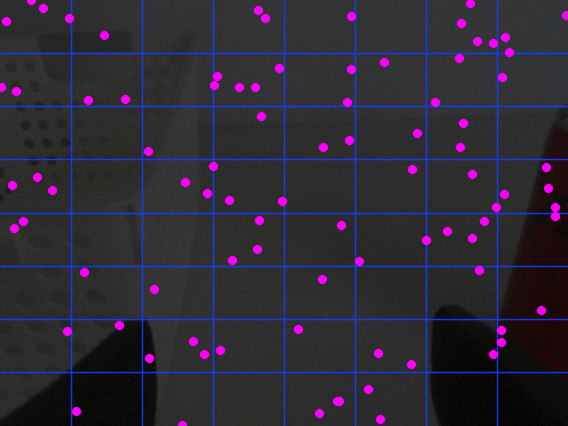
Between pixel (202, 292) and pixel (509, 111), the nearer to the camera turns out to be pixel (202, 292).
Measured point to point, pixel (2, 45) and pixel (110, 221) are 0.293 metres apart.
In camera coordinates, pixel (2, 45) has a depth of 0.419 metres.
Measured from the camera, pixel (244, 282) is 0.379 metres away.
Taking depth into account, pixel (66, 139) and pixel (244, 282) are 0.214 metres apart.
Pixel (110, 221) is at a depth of 0.206 metres.
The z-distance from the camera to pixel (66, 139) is 0.466 metres.
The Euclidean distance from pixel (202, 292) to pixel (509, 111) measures 0.452 metres.
